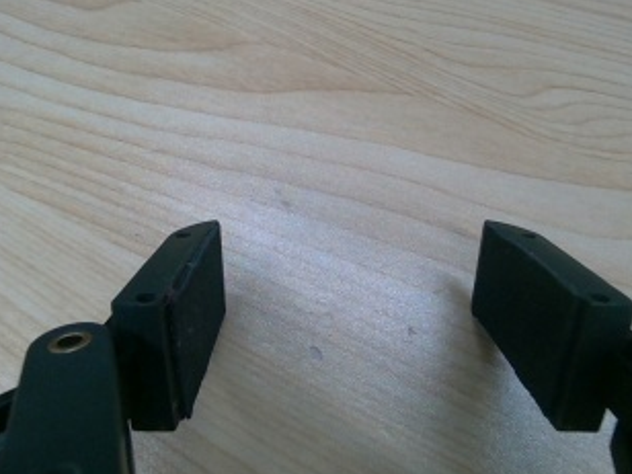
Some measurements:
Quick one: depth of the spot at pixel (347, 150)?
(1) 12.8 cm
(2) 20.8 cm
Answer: 1
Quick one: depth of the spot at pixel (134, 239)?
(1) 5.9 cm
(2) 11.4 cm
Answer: 2
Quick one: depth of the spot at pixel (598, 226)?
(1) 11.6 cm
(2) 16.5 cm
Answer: 1
